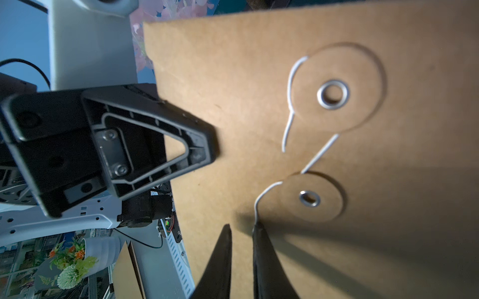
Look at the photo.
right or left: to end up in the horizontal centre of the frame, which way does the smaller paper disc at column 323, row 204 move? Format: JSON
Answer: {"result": "left"}
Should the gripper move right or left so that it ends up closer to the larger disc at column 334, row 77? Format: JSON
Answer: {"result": "right"}
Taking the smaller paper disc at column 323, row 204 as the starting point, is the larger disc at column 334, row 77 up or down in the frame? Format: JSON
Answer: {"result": "up"}
